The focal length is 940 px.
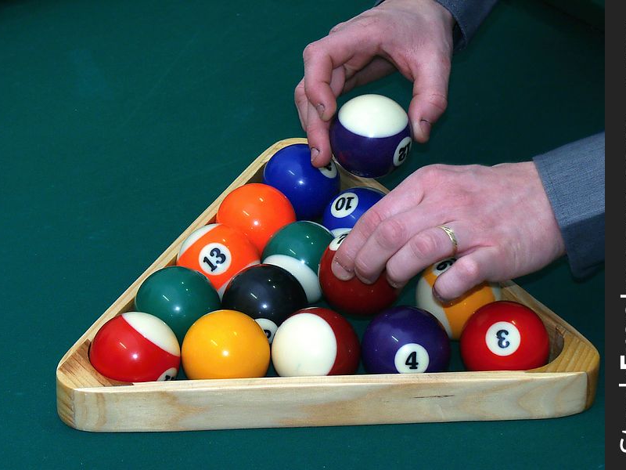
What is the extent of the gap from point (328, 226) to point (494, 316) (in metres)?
0.55

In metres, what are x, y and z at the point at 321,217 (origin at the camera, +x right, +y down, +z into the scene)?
(0.02, -0.05, 2.57)

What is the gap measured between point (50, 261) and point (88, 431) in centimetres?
56

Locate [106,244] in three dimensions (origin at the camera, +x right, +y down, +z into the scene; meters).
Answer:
(-0.52, 0.02, 2.38)

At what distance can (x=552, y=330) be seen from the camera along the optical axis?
2.11 metres

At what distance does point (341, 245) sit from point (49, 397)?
701mm

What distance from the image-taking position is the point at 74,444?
1887 millimetres

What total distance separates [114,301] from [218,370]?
1.31 ft

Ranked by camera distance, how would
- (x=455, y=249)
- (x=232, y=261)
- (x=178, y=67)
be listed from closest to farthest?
(x=455, y=249) → (x=232, y=261) → (x=178, y=67)

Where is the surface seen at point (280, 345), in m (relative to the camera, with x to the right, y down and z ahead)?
(-0.07, 0.24, 2.02)

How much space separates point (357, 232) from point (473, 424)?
1.52 ft

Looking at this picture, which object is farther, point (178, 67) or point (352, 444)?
point (178, 67)

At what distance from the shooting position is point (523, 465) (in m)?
1.82

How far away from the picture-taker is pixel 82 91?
2909 millimetres

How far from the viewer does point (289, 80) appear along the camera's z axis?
9.61 feet

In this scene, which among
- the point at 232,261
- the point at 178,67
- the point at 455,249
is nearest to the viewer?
the point at 455,249

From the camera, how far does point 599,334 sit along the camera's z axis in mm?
2195

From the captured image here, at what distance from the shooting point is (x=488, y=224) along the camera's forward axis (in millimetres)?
1841

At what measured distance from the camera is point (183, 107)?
9.29 feet

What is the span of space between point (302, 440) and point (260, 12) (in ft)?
5.77

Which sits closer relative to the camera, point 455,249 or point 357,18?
point 455,249

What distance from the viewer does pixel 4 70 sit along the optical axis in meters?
2.98

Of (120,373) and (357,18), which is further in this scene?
(357,18)
